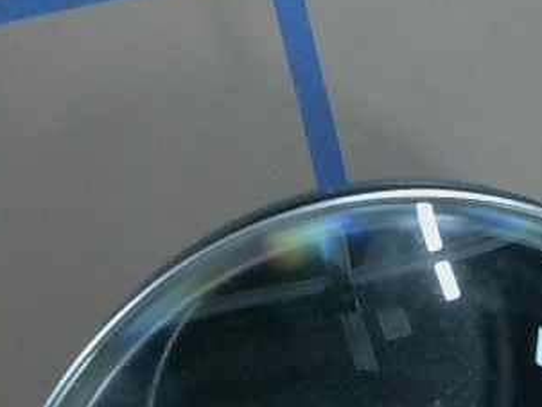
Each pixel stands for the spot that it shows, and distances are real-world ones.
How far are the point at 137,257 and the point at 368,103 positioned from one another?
90 mm

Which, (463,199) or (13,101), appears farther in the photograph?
(13,101)

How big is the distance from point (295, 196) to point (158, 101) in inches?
2.10

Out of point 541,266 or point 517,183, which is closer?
point 541,266

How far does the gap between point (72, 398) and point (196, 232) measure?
7.6 centimetres

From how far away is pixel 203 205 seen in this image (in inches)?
10.81

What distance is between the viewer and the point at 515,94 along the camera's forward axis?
0.27 meters

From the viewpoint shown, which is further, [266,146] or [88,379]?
[266,146]

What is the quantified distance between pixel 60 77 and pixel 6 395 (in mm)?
103

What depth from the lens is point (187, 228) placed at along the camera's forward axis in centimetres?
27.5

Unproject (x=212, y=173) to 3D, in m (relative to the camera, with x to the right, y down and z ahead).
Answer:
(-0.019, -0.010, 0.274)

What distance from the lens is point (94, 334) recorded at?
27.8 cm

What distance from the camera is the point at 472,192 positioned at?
210 millimetres

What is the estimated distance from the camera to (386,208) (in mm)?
215

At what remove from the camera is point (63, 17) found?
0.27m

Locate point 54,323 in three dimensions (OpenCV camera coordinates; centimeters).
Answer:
(-6.8, 3.8, 27.8)

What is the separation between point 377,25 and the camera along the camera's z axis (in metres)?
0.27

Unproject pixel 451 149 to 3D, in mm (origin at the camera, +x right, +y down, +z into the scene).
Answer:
(59, -18, 270)

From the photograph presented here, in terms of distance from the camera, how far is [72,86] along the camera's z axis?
275 mm

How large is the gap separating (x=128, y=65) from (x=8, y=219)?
0.06 metres
